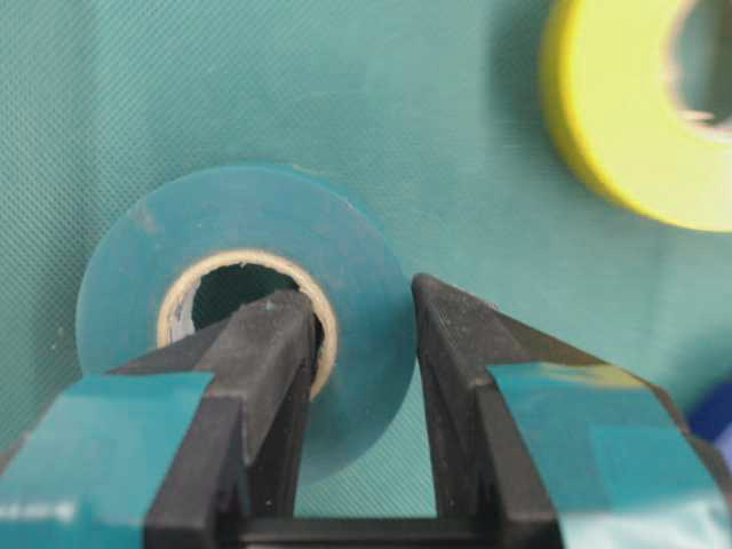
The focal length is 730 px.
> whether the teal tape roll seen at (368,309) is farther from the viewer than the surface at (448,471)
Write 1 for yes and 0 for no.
1
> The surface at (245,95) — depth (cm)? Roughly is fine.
17 centimetres.
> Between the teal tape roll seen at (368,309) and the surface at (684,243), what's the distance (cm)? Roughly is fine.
9 centimetres.
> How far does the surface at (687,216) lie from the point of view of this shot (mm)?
159 millimetres.
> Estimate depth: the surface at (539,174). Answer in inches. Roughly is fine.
7 inches.
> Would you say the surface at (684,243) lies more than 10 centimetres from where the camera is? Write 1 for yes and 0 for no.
1
